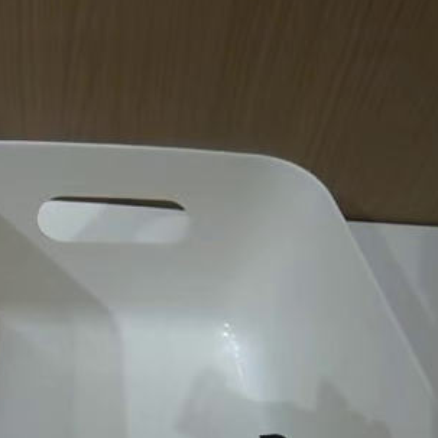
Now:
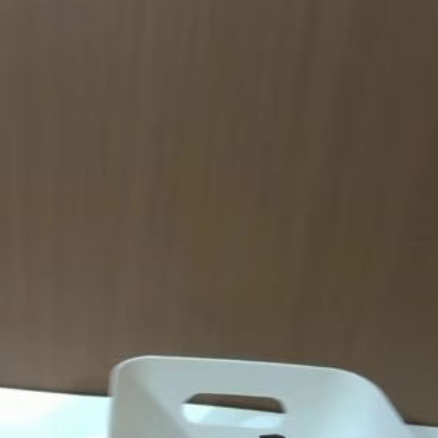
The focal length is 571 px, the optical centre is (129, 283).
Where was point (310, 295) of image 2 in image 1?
[242, 41]
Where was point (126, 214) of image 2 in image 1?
out of view
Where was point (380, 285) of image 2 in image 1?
[348, 24]
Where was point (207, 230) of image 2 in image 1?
out of view
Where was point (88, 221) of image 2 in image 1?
out of view
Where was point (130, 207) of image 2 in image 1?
out of view
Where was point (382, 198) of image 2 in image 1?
out of view
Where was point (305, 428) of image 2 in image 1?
[220, 243]
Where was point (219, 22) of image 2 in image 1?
out of view
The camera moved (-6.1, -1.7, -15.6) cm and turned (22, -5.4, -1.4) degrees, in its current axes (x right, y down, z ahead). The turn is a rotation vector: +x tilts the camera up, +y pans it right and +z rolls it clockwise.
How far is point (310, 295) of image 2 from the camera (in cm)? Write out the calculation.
In image 1: (242, 41)
Lens distortion: small
With the camera's turn undone = (242, 41) rotated by (-22, 5.4, 1.4) degrees = (291, 274)
Shift in y = 274 - 295 = -21 px
Pixels from centre = 274 - 283 = -9 px
Depth = (focal length × move down - pixels from centre × move ahead) / shift = (571 × (-1.7) - (-9) × (-15.6)) / (-21) = (-970.7 - 140.4) / (-21) = -1111.1 / (-21) = 52.9 cm
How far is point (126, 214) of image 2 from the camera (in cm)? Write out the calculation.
In image 1: out of view, so can't triangulate
Depth ≈ 50.0 cm
